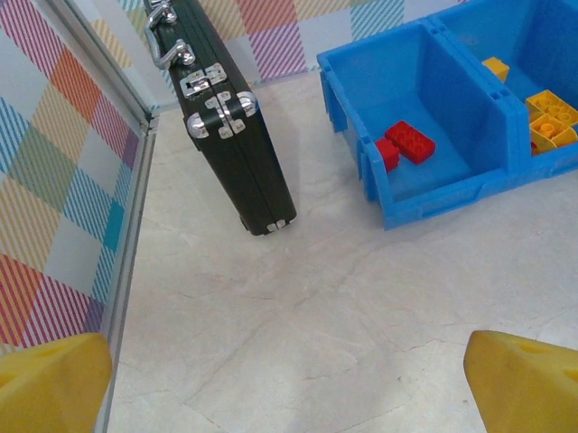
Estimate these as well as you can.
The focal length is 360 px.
Quick one: depth of the black case seen at column 237, row 144, in inches? Number only. 12.7
Length of the straight line joining the spot at pixel column 191, row 220 and the black case seen at column 237, row 144, in inches? Number only. 9.0
Is the spot at pixel column 430, row 223 nearer to the point the photo was taken from than the spot at pixel column 191, row 220? (yes/no) yes
distance from the spot at pixel column 94, row 328 to the spot at pixel column 20, row 253, in inches? Number only. 6.0
Work out how much farther the spot at pixel column 94, row 328 lies from the camera than the spot at pixel column 20, row 253 does. Give it in inches. Number only. 3.6
Estimate how far from the lens the spot at pixel column 168, row 79 is. Give it in inches. Number only. 25.9
Which of these two is further from the camera: the spot at pixel column 439, row 379, the spot at pixel column 77, row 271? spot at pixel column 77, row 271
